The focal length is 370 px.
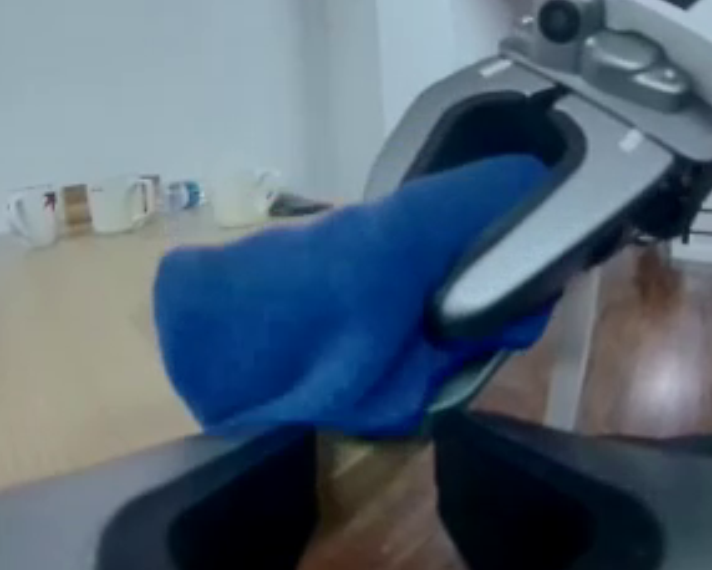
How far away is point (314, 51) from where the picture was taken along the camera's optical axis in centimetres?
116.9

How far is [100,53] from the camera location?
725 mm

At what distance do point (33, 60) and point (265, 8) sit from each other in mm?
713

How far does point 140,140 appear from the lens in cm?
86.8

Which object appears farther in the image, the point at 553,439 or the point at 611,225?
the point at 611,225

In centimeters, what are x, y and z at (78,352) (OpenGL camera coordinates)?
(-15.7, -4.2, -18.6)

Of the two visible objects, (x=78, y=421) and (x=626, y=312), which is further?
(x=626, y=312)

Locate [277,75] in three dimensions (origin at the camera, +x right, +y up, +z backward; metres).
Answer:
(-0.262, 0.687, -1.100)

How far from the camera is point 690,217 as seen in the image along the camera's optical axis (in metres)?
0.134

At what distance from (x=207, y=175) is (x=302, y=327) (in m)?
1.074

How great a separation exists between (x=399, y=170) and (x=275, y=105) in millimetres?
1163

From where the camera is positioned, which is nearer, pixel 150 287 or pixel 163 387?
pixel 163 387

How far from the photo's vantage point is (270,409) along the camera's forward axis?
0.329 feet

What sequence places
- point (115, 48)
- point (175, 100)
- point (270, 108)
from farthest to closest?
point (270, 108)
point (175, 100)
point (115, 48)

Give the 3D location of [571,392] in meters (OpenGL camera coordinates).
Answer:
(0.443, -0.232, -0.714)

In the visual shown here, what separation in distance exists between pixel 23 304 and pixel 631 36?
43.0cm

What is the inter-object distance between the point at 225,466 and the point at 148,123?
107.3 centimetres

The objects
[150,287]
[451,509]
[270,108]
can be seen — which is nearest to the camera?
[451,509]

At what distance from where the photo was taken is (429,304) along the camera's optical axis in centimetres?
11.1

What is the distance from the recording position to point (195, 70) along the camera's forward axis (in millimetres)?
911

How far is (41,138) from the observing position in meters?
0.694

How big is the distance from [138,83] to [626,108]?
1079mm

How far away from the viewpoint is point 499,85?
136 mm
